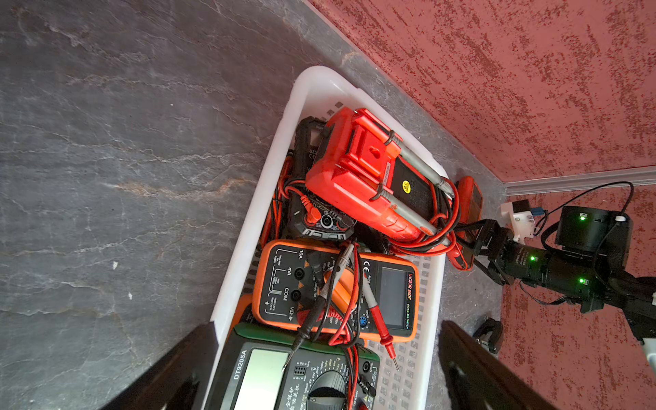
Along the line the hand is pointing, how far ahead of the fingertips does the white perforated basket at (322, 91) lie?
~18.2 centimetres
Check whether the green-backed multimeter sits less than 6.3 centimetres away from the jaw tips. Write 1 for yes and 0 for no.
0
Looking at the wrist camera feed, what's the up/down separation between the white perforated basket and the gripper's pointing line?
Up: 7.7 centimetres
